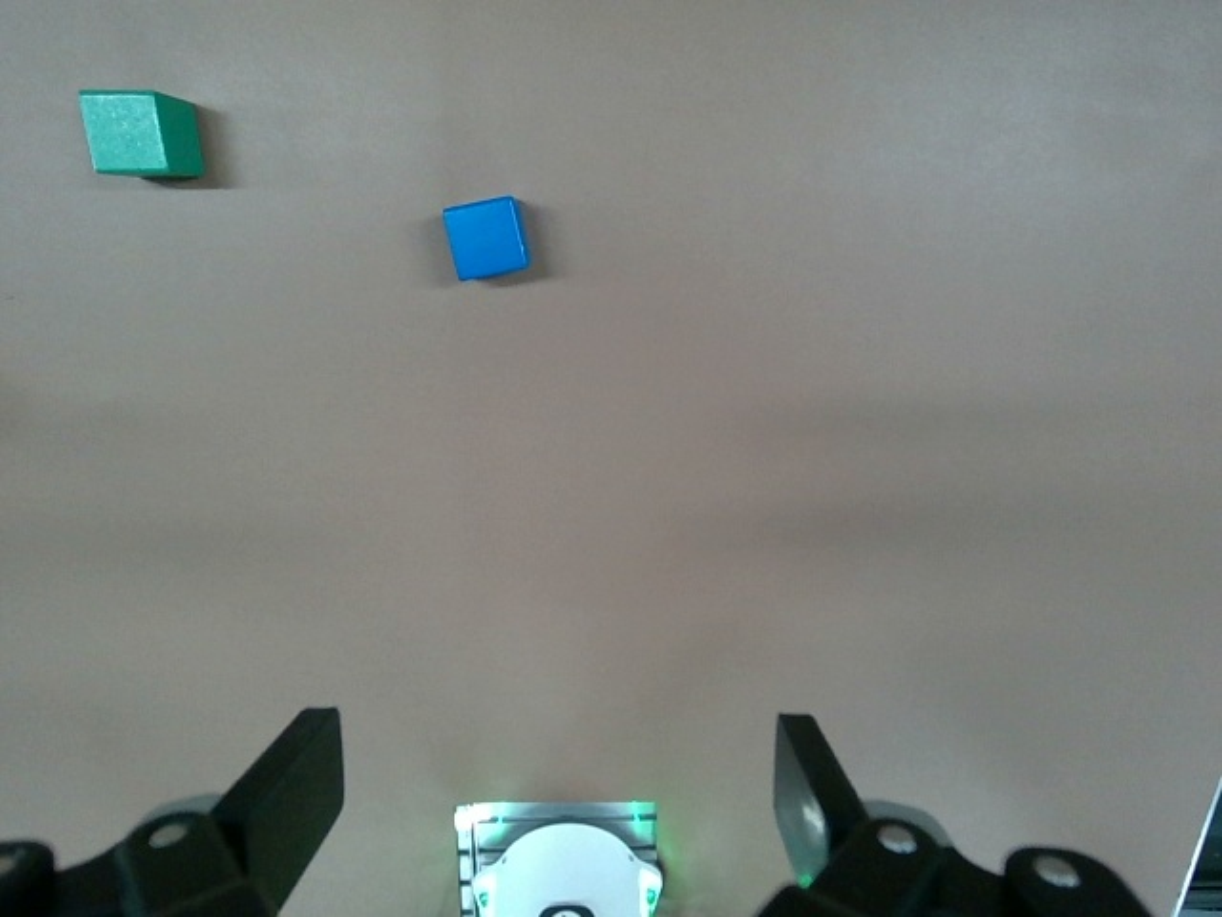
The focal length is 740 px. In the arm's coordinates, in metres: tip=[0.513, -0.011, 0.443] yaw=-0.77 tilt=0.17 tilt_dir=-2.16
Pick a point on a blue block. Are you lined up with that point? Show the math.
Blue block: pixel (485, 230)
Spot straight below the gripper: (579, 382)
Error right in the picture: about -0.061 m
Error up in the picture: about 0.118 m
Picture right, in the arm's axes = (cos(yaw), sin(yaw)) = (cos(-0.77), sin(-0.77)) = (0.718, -0.696)
Picture up, in the arm's axes = (-sin(yaw), cos(yaw)) = (0.696, 0.718)
Move = error right * picture right + error up * picture up = -0.061 * (0.718, -0.696) + 0.118 * (0.696, 0.718) = (0.038, 0.127) m
New position = tip + move = (0.513, -0.011) + (0.038, 0.127) = (0.551, 0.116) m
Length of the move = sqrt(0.038^2 + 0.127^2) = 0.133 m
Lined up (within 0.02 m)? 0.133 >= 0.02, so no
